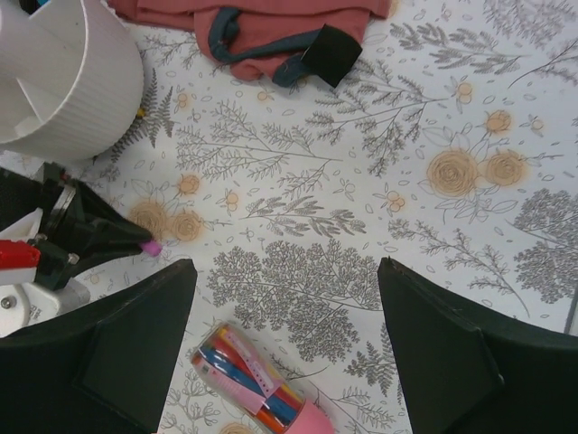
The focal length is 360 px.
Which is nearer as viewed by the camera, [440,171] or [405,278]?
[405,278]

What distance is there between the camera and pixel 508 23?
0.953 feet

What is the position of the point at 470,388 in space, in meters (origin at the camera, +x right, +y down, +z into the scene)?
(0.038, 0.035, 0.074)

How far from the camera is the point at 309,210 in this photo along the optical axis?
313 millimetres

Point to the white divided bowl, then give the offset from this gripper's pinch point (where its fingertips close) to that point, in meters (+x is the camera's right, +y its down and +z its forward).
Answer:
(68, 99), offset (-0.154, -0.104, 0.098)

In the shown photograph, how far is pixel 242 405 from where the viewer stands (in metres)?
0.277

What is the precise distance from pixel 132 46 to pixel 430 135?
269 millimetres

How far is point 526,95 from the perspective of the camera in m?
0.286

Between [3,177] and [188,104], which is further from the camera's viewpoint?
[188,104]

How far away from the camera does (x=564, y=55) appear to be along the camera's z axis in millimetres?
283

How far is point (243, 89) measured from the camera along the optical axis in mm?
327

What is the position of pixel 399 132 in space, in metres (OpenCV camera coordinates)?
(0.094, -0.075, 0.302)

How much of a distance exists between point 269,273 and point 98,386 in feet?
0.798

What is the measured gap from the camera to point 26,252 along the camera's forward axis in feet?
0.541

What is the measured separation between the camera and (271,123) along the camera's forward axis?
0.321 m

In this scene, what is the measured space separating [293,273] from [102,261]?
0.508ft

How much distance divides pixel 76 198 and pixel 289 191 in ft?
0.542

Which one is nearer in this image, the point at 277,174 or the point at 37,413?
the point at 37,413
